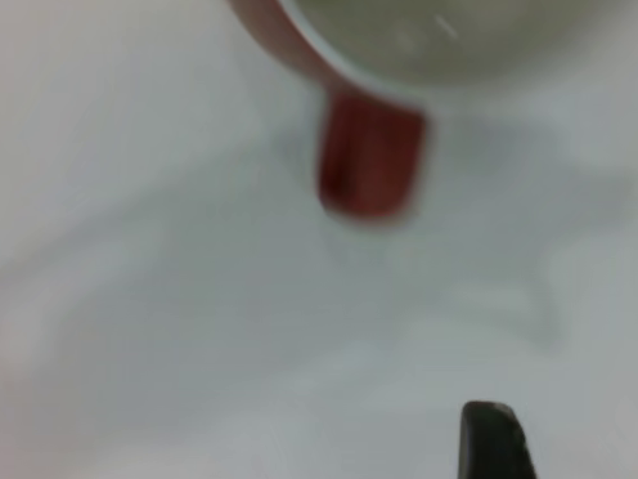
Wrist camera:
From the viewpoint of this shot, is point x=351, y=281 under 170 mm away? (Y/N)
N

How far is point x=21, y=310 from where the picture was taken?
about 251 mm

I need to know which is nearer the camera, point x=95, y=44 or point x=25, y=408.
point x=95, y=44

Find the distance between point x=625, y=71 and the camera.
about 245 mm

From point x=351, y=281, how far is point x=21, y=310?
about 106 mm

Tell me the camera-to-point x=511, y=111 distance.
about 245 mm

